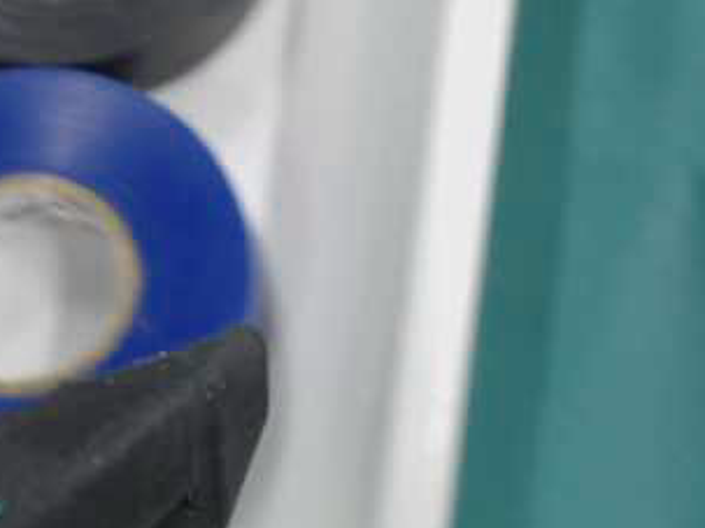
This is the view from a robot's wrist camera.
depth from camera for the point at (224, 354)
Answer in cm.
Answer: 15.1 cm or so.
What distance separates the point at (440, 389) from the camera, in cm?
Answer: 21.4 cm.
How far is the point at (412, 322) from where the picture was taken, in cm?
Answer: Close to 21.6 cm.
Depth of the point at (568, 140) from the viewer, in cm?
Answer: Somewhere near 26.5 cm.
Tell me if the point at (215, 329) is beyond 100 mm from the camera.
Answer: yes
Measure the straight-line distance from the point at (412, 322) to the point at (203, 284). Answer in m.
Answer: Around 0.041 m, point to point.
